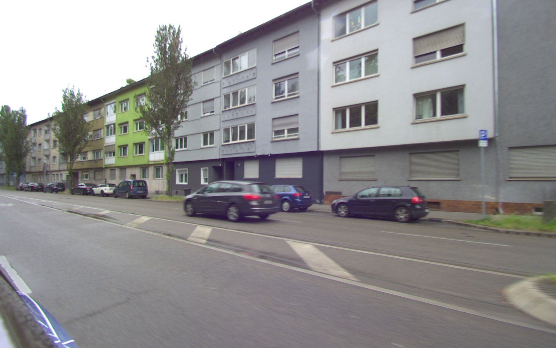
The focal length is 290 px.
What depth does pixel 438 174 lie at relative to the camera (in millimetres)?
14895

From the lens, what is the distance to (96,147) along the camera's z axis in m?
42.5

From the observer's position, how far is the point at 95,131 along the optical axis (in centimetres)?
3858

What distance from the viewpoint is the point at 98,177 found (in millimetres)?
42515

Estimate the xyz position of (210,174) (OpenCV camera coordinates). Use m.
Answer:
(-5.83, 0.14, 26.79)

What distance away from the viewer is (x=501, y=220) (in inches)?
391

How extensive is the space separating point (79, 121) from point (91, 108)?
20.3ft

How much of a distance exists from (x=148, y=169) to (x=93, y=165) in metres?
15.0

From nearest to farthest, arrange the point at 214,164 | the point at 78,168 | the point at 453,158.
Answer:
the point at 453,158
the point at 214,164
the point at 78,168

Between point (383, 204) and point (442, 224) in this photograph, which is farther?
point (383, 204)

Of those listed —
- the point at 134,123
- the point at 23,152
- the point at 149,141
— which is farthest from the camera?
the point at 23,152

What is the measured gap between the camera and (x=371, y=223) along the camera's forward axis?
33.4 ft

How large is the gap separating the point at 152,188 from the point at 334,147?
23.5m

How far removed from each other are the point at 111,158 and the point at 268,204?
3742 centimetres

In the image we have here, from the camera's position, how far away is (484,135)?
13.2 meters

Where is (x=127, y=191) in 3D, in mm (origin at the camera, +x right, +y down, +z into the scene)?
(-13759, 1667, 27186)

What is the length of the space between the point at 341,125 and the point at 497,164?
27.1 ft

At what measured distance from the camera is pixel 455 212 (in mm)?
13664

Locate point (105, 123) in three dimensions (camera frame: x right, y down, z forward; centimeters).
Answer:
(-2376, -684, 4073)

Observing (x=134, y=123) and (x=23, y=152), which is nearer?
(x=134, y=123)

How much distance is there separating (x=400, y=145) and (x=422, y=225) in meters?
7.04

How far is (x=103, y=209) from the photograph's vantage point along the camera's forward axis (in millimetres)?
14160
